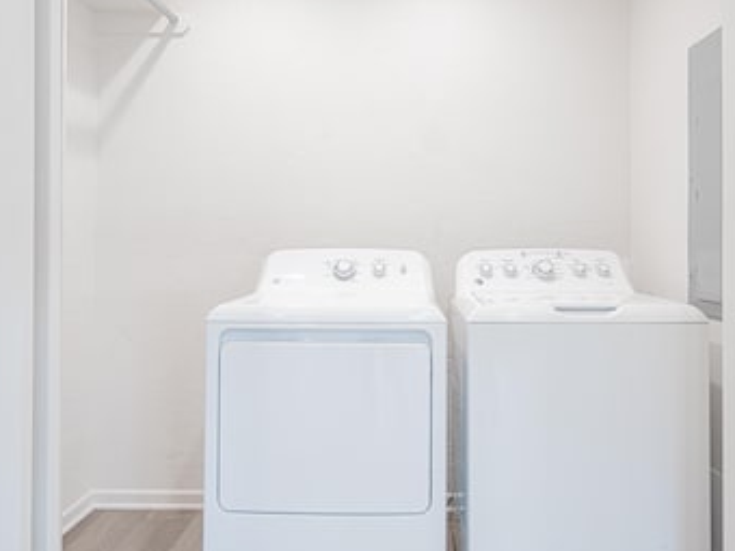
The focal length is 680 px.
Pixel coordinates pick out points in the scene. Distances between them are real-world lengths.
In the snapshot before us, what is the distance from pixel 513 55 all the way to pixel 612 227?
2.66 ft

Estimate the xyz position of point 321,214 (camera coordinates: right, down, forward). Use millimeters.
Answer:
(-184, -250, 2770)

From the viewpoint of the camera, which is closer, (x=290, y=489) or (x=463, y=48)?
(x=290, y=489)

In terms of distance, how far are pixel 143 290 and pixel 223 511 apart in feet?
4.04

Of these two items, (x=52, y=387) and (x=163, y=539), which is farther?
(x=163, y=539)

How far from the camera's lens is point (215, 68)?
277cm

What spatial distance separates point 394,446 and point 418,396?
15cm

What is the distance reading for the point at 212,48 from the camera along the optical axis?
9.08 feet

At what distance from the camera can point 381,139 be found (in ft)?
8.98

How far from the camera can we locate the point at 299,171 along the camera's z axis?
9.09ft

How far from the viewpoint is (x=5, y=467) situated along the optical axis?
1284 millimetres

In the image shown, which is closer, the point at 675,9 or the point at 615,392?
the point at 615,392

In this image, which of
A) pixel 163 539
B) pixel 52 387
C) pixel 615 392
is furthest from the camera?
pixel 163 539

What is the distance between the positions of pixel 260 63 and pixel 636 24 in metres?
1.51

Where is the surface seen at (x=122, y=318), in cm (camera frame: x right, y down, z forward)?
(-99, 17, 285)

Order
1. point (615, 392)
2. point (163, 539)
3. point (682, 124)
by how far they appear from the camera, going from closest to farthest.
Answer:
point (615, 392)
point (682, 124)
point (163, 539)

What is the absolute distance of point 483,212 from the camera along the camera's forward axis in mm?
2725

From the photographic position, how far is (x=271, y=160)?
9.11ft

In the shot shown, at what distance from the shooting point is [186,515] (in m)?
2.79

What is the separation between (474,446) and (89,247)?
1798 millimetres

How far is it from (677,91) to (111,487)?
2620 mm

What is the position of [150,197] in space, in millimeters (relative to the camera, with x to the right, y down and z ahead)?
(-880, -323, 2820)

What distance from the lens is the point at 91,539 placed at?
8.54ft
